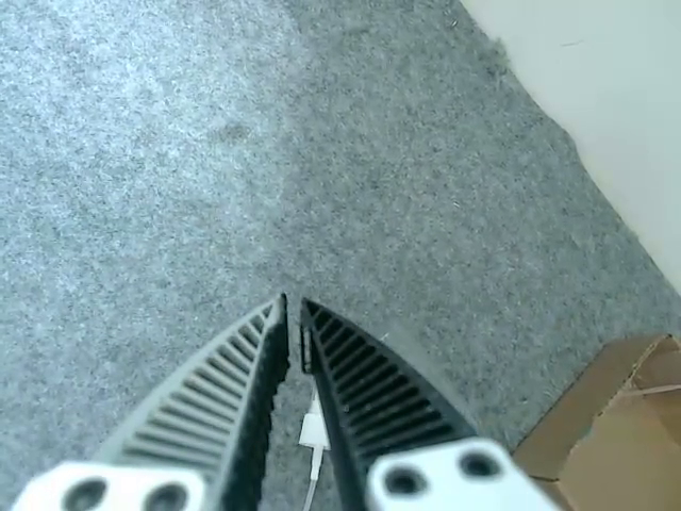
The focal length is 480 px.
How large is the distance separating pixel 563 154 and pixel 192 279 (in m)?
0.370

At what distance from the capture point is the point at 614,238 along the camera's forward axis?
0.468 meters

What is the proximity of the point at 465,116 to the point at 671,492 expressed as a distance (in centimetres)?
37.4

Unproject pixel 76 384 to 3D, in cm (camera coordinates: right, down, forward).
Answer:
(-14.0, 6.7, 25.6)

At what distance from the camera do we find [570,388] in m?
0.377

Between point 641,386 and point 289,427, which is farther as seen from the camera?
point 641,386

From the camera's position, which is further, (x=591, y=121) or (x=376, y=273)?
(x=591, y=121)

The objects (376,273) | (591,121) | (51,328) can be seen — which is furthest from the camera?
(591,121)

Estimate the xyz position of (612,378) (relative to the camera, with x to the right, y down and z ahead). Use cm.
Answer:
(20.3, 8.9, 35.8)

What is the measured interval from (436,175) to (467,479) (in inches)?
13.78

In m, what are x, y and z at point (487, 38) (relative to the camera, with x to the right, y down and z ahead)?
(0.145, -0.213, 0.468)

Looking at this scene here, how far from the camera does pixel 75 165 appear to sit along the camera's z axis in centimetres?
29.0

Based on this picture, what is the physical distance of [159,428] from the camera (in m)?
0.089

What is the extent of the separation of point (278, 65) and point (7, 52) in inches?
6.90

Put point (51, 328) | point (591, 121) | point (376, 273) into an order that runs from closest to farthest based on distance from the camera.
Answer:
point (51, 328), point (376, 273), point (591, 121)

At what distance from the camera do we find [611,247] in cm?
46.4

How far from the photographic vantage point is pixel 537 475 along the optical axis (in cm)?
31.0

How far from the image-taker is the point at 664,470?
41.3 cm

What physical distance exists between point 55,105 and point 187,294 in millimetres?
144

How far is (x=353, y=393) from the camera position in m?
0.097

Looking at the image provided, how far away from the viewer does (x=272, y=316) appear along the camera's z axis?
0.122 meters

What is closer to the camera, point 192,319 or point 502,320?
point 192,319

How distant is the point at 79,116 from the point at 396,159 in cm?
22.6
